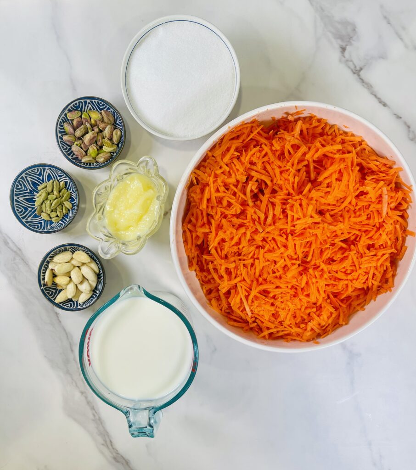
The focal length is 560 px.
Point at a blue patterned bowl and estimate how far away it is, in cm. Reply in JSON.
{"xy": [82, 108], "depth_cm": 64.1}
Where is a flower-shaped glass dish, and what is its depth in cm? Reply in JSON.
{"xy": [101, 200], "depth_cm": 61.6}
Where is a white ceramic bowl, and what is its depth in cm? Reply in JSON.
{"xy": [142, 36], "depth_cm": 62.2}
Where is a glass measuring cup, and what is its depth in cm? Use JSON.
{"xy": [137, 408], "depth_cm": 60.1}
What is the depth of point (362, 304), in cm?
58.6
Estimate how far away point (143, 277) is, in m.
0.663
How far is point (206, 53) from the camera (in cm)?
62.4
